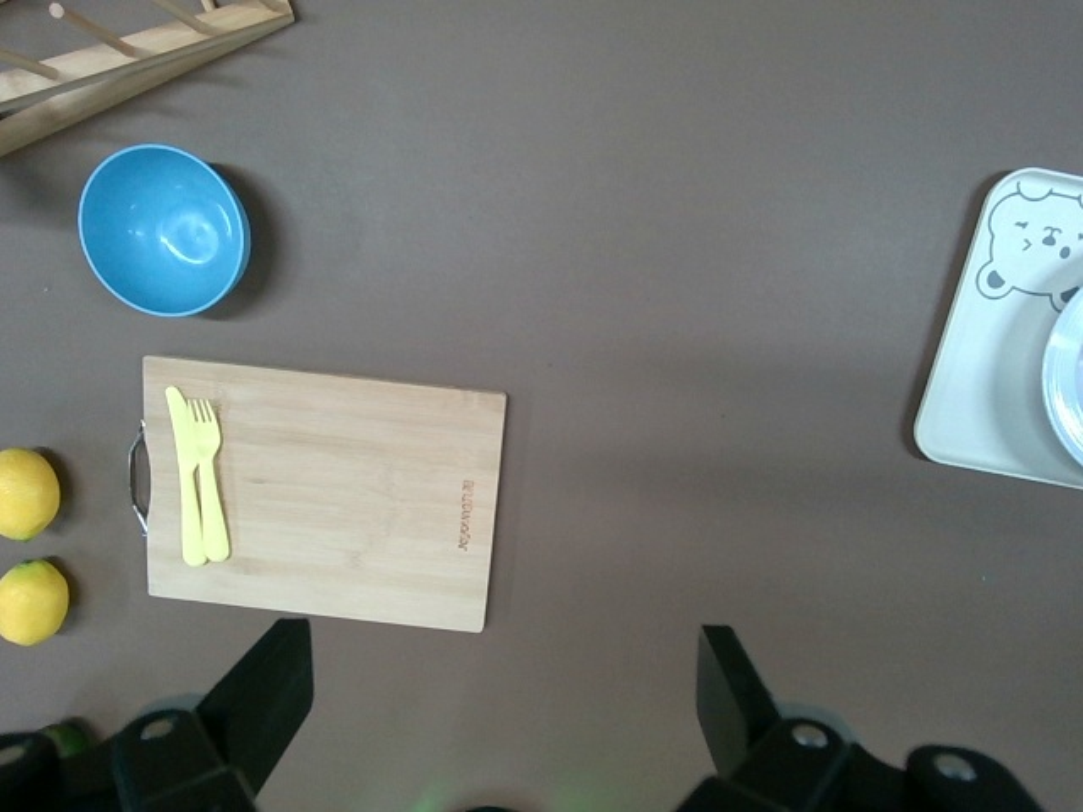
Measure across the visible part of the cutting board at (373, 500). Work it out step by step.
True size ~ 32.4 cm
Opposite edges: (152, 477), (495, 513)
Size in the image = sqrt((495 - 152)**2 + (513 - 477)**2) = 345 px
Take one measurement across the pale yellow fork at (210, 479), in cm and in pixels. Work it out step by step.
True size ~ 15.4 cm
Opposite edges: (203, 400), (219, 560)
Size in the image = sqrt((219 - 203)**2 + (560 - 400)**2) = 161 px
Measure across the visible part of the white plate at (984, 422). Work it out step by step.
True size ~ 26.2 cm
Opposite edges: (999, 183), (999, 472)
Size in the image = 472 - 183 = 289 px
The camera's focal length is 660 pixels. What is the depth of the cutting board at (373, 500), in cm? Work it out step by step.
Distance from the camera = focal length * true size / size in the image = 660 * 32.4 / 345 = 62.0 cm
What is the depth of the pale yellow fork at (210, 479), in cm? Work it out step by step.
Distance from the camera = focal length * true size / size in the image = 660 * 15.4 / 161 = 63.1 cm
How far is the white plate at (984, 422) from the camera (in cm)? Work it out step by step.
Distance from the camera = focal length * true size / size in the image = 660 * 26.2 / 289 = 59.8 cm
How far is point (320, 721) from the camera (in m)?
0.673
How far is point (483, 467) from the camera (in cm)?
60.7
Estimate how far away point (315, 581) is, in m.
0.632
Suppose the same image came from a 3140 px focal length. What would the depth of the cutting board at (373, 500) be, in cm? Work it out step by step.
Distance from the camera = focal length * true size / size in the image = 3140 * 32.4 / 345 = 294.9 cm
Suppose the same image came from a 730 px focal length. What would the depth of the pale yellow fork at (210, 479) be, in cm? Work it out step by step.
Distance from the camera = focal length * true size / size in the image = 730 * 15.4 / 161 = 69.8 cm
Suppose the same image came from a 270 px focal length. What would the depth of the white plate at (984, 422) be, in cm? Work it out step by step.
Distance from the camera = focal length * true size / size in the image = 270 * 26.2 / 289 = 24.5 cm
